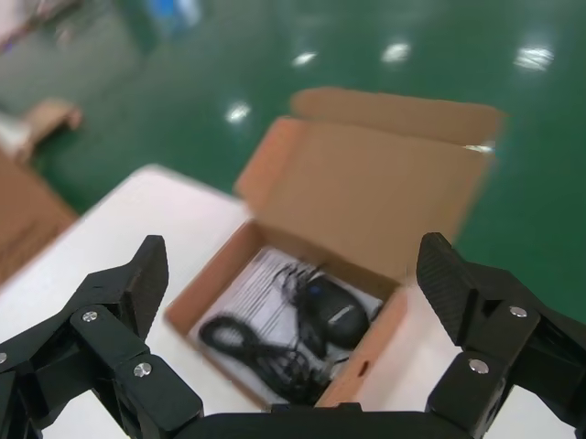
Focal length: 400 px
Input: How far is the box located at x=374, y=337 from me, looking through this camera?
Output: From the lens, the box located at x=374, y=337 is about 0.396 metres away.
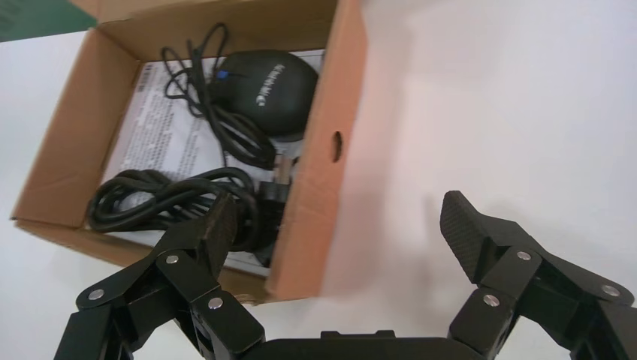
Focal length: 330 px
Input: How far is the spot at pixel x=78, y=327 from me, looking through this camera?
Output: From the lens, the spot at pixel x=78, y=327 is about 0.076 metres away.
